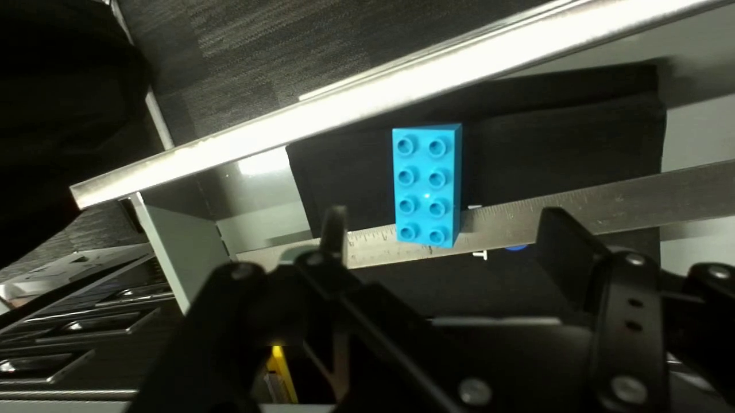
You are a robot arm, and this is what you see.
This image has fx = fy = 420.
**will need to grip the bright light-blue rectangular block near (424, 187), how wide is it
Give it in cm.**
3.6 centimeters.

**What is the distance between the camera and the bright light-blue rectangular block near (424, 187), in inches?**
8.9 inches.

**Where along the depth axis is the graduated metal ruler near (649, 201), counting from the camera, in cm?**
20.0 centimeters.

